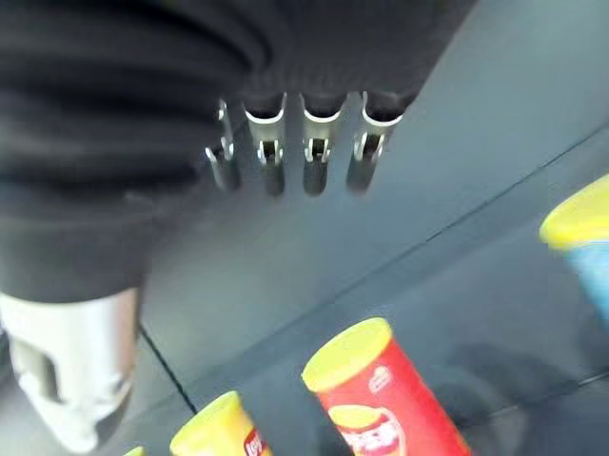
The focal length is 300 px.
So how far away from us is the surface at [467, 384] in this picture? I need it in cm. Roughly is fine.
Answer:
33 cm
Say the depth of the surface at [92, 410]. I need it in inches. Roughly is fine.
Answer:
4 in
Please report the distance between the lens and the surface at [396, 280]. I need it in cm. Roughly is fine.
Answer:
35 cm
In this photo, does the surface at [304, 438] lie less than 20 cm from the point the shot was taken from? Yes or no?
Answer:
no
